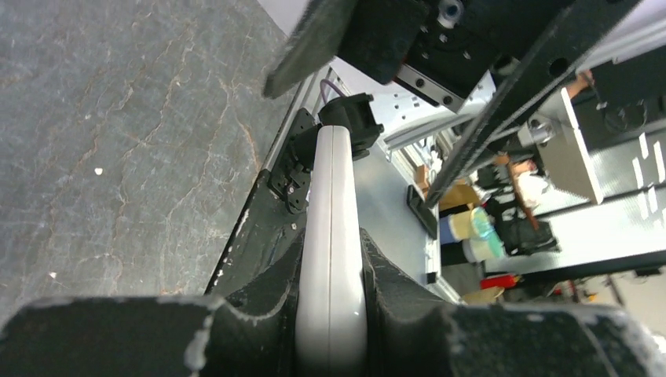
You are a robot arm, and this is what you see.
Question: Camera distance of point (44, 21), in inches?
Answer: 12.5 inches.

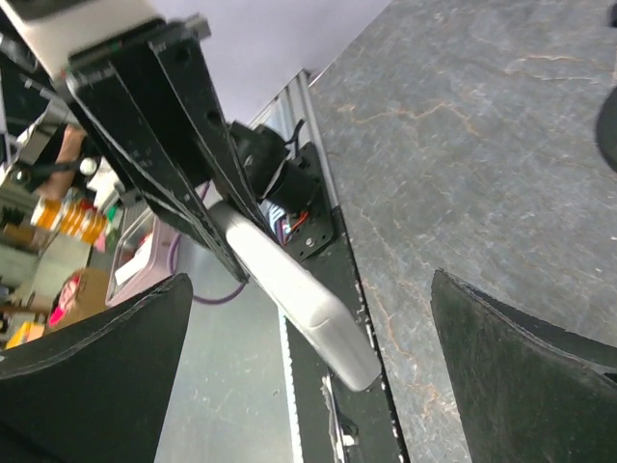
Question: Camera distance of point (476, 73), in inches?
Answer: 18.0 inches.

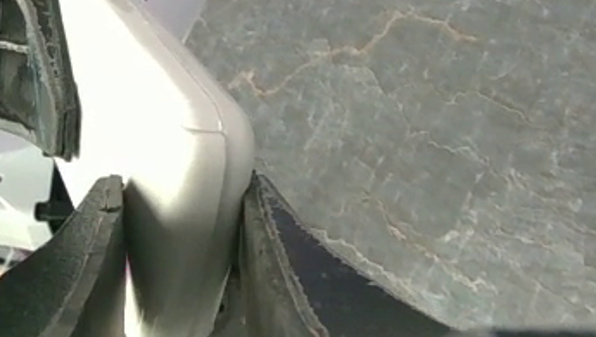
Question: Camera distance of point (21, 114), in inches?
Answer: 8.5 inches.

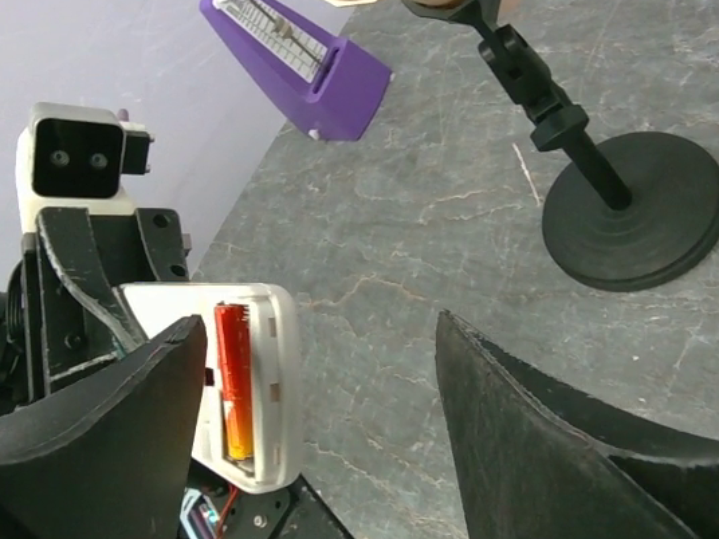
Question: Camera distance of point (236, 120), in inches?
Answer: 29.3 inches.

